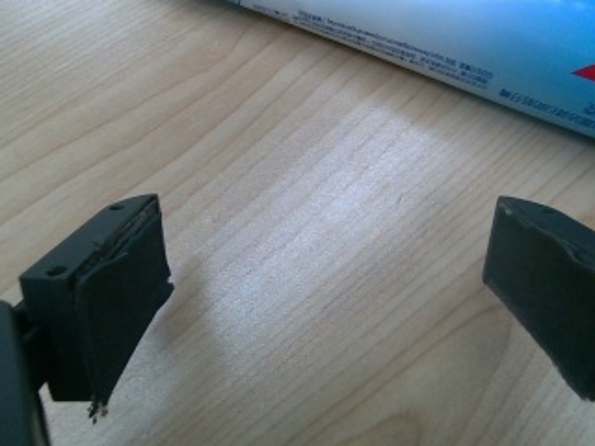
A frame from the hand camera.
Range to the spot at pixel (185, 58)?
about 0.146 m
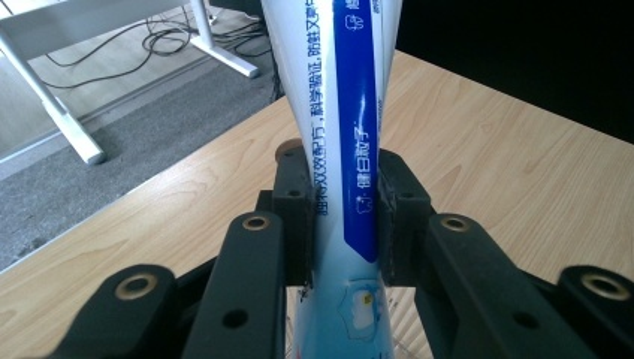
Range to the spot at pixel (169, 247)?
about 0.271 m
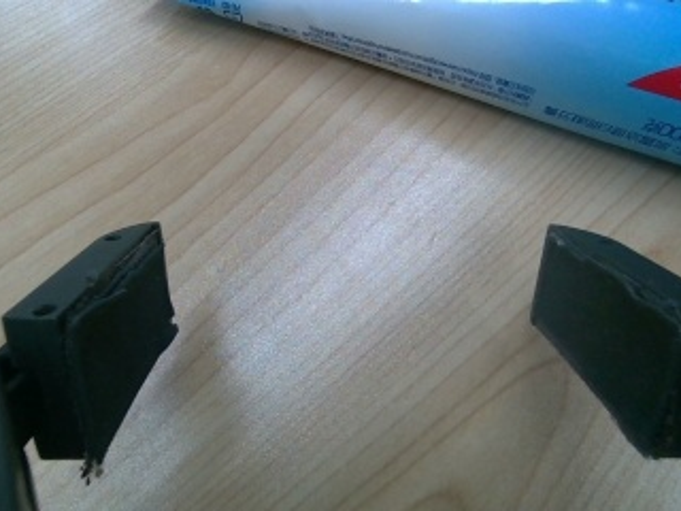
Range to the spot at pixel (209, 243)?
about 0.123 m
